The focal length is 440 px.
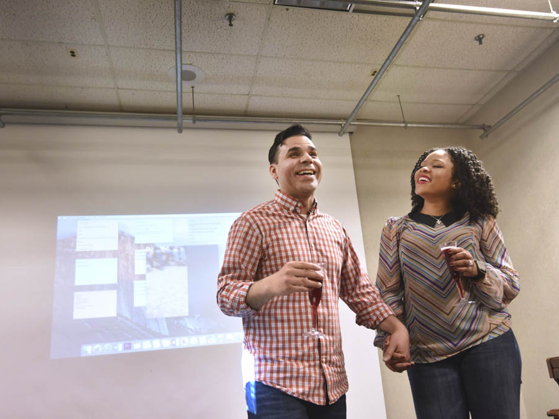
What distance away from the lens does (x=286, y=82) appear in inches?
145

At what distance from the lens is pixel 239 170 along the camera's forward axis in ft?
13.3

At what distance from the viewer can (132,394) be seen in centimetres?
334

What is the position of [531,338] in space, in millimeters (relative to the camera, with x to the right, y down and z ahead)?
(2120, 1091, 3630)

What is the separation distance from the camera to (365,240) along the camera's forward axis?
13.6ft

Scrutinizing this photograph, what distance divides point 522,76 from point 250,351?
3.67 m

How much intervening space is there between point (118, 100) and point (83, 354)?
209 centimetres

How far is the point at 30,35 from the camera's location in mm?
2983

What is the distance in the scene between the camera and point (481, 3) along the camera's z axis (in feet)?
9.75

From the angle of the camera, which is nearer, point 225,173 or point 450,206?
point 450,206

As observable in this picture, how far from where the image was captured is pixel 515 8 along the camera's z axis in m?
3.03

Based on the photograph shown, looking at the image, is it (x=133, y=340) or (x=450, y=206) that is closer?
(x=450, y=206)

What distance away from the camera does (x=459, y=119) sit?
4539 mm

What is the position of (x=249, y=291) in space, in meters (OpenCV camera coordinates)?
(-0.08, 0.22, 1.20)

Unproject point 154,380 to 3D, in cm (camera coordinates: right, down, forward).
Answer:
(-96, 132, 340)

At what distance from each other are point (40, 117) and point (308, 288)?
3518mm

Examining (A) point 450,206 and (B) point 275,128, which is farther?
(B) point 275,128

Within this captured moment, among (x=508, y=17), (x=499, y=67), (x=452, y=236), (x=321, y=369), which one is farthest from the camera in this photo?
(x=499, y=67)

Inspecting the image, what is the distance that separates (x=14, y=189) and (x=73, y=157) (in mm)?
517

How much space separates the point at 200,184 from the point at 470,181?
8.96ft

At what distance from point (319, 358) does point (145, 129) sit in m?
3.28

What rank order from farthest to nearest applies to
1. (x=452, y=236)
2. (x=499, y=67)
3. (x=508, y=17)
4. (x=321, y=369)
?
(x=499, y=67)
(x=508, y=17)
(x=452, y=236)
(x=321, y=369)

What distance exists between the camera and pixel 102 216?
12.2 feet
